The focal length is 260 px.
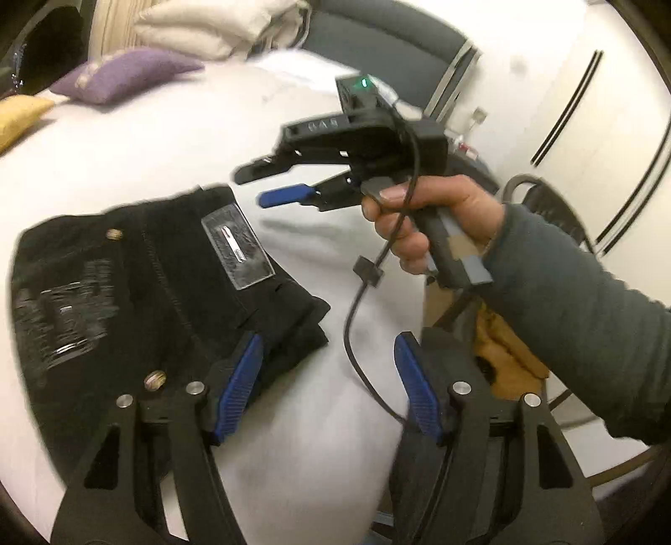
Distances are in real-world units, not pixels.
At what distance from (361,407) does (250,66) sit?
4.735 ft

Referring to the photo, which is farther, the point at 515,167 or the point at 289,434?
the point at 515,167

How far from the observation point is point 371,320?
29.3 cm

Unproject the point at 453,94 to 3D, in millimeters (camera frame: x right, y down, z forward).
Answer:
(849, -1202, 1289)

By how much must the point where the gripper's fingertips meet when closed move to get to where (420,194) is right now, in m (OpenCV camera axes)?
(0.068, -0.092, 0.047)

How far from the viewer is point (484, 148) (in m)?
1.497

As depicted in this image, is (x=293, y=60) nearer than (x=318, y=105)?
No

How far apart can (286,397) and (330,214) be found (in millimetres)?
269

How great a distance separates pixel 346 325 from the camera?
26.6cm

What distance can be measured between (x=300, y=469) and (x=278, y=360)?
0.100m

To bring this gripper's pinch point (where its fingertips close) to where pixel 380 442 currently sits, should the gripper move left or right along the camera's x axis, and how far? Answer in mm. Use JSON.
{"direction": "right", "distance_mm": 50}

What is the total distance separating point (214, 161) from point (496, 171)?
1.923 m

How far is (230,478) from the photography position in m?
0.143

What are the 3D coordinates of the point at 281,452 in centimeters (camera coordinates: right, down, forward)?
(-4.0, 15.1, 17.3)

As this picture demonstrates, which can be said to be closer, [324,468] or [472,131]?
[324,468]

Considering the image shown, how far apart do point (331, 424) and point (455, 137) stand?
6.197 feet

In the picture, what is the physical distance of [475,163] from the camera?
1.403m

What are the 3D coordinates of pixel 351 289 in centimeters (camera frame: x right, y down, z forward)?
(2.7, 2.2, 30.9)

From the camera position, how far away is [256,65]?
3.241 ft

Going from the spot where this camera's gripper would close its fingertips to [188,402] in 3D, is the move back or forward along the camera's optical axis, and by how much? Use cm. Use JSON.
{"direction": "back", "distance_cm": 5.5}

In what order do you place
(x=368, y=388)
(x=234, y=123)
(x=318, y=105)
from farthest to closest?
1. (x=318, y=105)
2. (x=234, y=123)
3. (x=368, y=388)

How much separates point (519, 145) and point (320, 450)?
6.835 ft

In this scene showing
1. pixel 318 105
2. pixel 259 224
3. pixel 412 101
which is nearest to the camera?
pixel 259 224

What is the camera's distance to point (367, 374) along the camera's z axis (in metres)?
0.248

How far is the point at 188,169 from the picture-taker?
33.8 cm

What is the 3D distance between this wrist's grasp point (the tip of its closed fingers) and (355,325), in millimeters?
156

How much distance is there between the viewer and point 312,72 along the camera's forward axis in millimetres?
1022
